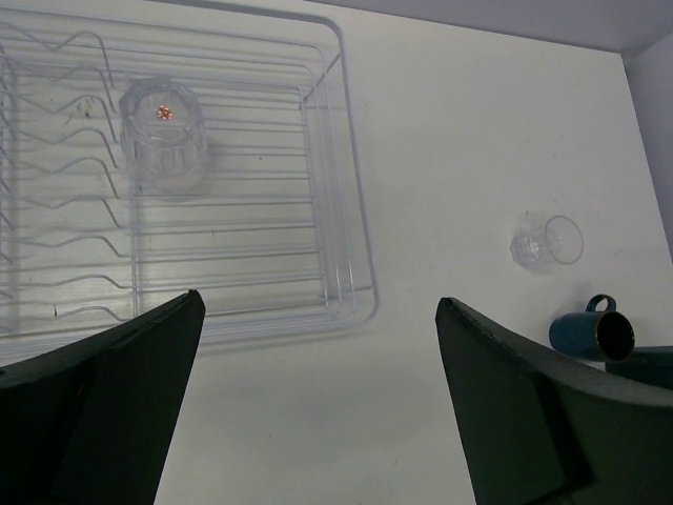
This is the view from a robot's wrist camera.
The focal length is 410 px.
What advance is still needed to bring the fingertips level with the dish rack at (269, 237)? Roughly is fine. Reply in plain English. The gripper's remaining advance to be level with the dish rack is 9 in.
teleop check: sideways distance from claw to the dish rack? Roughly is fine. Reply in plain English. The left/right displacement of the dish rack relative to the tool tip is 3 in left.
